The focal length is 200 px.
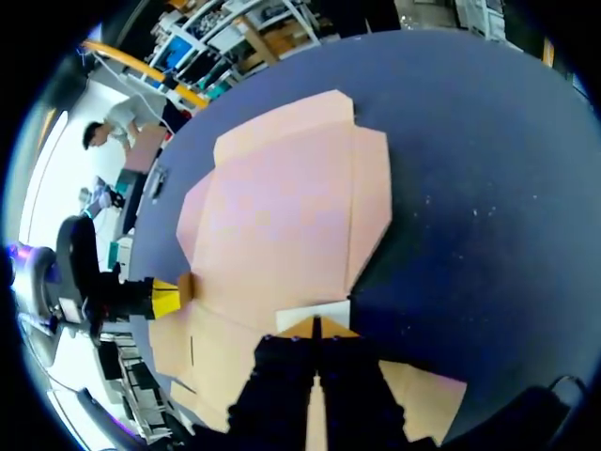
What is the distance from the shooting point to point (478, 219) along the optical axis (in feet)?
0.301

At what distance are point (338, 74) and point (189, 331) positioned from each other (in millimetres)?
372

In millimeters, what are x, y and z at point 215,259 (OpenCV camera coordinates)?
(-103, 20, 189)

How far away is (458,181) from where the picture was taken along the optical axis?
10.1cm

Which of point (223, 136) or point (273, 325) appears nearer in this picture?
point (273, 325)

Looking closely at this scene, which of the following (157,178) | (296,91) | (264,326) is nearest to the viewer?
(264,326)

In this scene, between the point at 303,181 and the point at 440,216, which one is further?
the point at 303,181

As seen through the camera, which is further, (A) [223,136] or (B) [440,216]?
(A) [223,136]

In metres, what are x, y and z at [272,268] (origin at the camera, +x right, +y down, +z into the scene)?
(-0.032, 0.022, 0.152)

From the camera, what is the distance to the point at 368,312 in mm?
113

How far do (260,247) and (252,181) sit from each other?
72 millimetres

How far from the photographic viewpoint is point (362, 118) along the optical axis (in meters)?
0.146

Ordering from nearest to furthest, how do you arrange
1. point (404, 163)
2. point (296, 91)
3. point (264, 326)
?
point (404, 163)
point (264, 326)
point (296, 91)

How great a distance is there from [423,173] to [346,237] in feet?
0.230

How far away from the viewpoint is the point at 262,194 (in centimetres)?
17.4

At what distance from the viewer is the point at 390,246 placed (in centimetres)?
11.6

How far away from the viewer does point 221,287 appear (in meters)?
0.177

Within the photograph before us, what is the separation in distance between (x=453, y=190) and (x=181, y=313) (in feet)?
1.047

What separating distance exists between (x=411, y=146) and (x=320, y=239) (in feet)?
0.323

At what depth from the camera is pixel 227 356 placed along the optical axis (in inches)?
6.25

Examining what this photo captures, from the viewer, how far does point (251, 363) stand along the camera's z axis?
14.5 cm

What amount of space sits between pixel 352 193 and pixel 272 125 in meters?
0.121

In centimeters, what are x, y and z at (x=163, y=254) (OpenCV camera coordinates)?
(-26.5, 2.4, 27.4)
